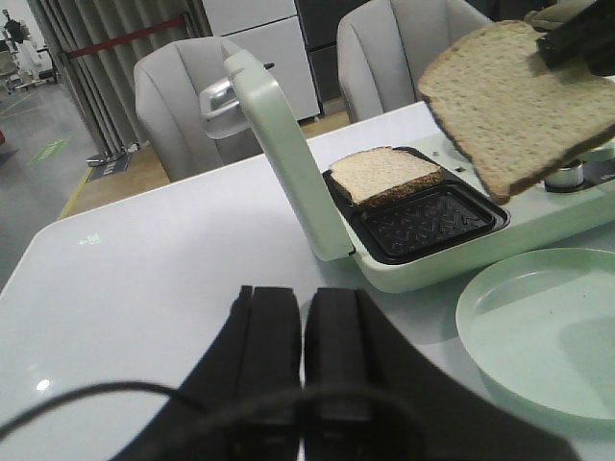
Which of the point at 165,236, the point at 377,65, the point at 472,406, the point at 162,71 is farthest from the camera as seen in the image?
the point at 162,71

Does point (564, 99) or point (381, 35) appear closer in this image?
point (564, 99)

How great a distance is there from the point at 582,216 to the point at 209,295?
40.2 centimetres

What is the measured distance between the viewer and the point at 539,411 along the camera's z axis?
33.1cm

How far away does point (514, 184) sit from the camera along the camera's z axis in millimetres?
308

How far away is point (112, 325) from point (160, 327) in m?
0.069

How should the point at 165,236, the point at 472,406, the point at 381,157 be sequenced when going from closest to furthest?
the point at 472,406 < the point at 381,157 < the point at 165,236

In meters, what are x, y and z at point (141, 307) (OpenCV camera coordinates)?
(-0.201, 0.119, 0.572)

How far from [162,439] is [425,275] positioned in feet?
1.252

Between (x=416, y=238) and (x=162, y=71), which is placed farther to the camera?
(x=162, y=71)

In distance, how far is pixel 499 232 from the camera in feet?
1.398

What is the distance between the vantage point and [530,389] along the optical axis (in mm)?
345

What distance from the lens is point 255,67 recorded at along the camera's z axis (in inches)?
15.82

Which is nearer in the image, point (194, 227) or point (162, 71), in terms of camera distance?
point (194, 227)

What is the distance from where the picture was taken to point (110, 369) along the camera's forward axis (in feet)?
1.600

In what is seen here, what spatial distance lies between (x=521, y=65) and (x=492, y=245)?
6.39 inches

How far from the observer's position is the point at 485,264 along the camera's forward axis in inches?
17.37

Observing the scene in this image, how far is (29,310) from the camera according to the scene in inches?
24.81

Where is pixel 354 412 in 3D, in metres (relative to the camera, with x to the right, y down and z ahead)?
(0.007, 0.032, 0.074)

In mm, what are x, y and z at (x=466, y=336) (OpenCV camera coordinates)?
(129, 104, 385)

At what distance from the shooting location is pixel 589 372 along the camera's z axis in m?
0.345

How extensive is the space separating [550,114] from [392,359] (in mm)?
291

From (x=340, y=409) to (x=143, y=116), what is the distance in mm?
1587
